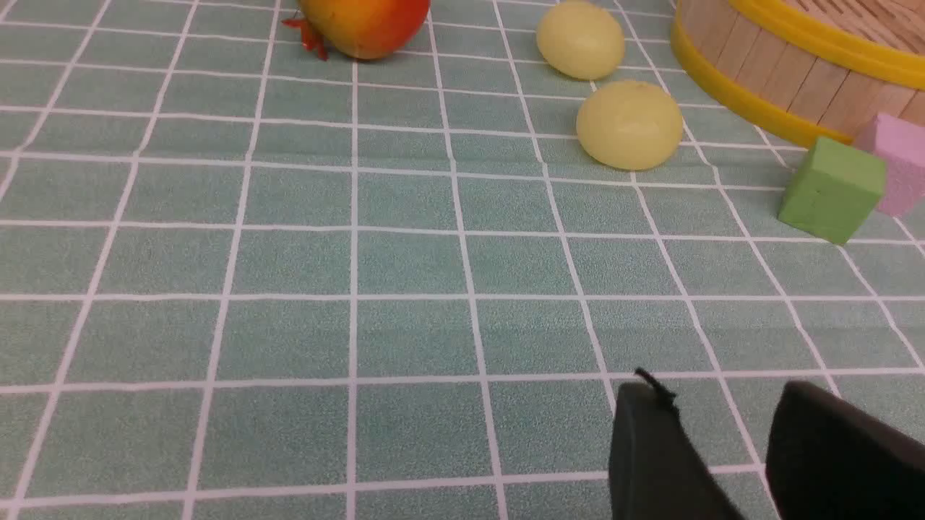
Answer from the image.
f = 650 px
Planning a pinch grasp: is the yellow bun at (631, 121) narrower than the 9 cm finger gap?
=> Yes
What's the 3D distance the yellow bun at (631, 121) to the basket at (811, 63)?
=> That's roughly 12.8 cm.
